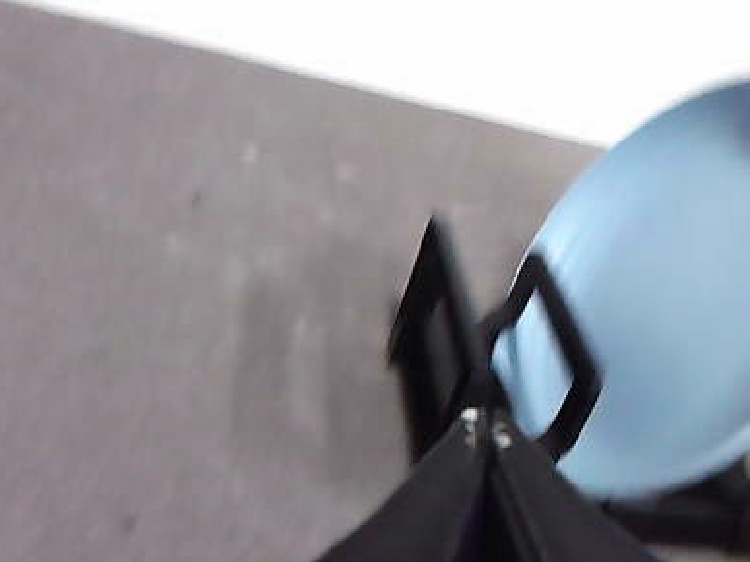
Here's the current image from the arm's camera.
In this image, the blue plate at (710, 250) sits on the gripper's right.
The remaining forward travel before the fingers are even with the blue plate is 264 mm.
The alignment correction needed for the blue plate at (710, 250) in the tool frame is 103 mm to the right and 64 mm down.
